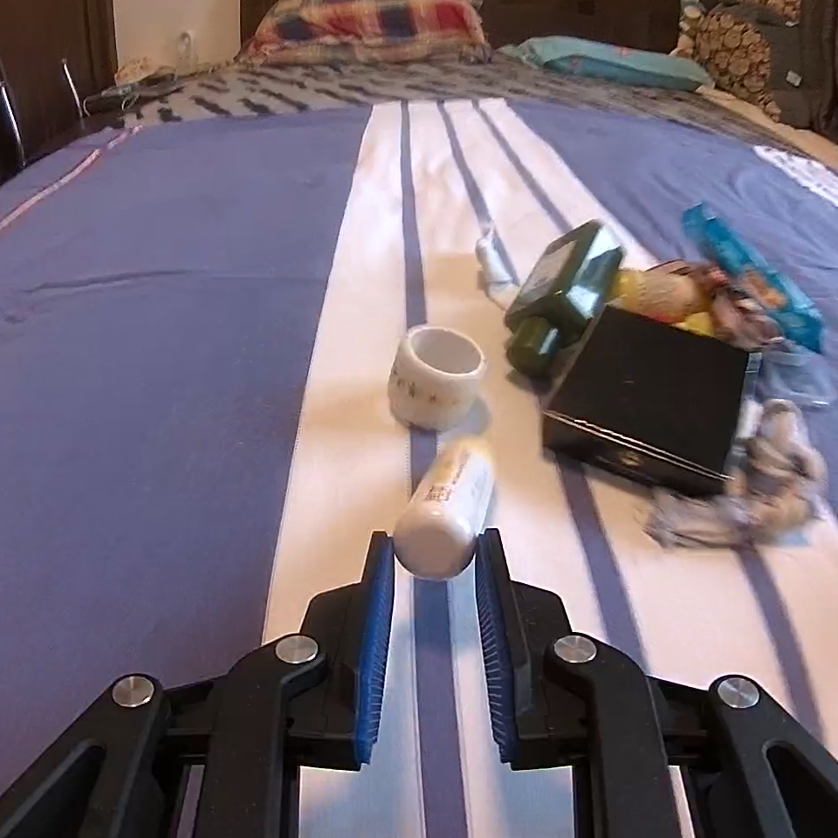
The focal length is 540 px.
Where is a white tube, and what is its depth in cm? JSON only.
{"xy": [443, 507], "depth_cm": 12.3}
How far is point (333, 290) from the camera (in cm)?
27.8
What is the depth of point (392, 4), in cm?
111.6
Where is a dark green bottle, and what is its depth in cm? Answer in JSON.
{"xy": [568, 291], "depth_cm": 21.7}
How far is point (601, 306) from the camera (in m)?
0.221
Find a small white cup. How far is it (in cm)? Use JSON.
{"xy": [439, 376], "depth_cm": 18.0}
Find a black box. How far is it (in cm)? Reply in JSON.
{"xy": [651, 401], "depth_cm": 18.1}
